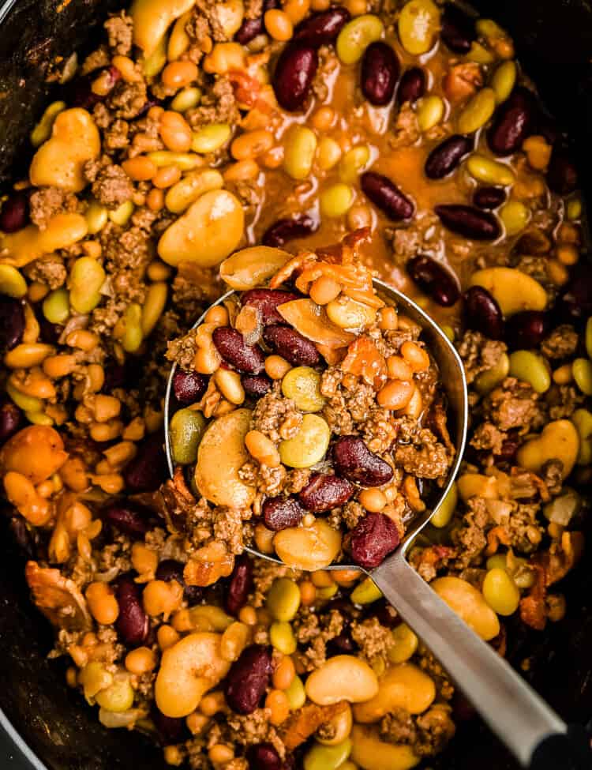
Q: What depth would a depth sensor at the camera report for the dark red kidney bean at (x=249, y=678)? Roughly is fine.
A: Approx. 289 mm.
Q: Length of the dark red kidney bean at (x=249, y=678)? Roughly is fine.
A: Approx. 17 mm.
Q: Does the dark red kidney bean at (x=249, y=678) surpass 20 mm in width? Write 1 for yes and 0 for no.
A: 0
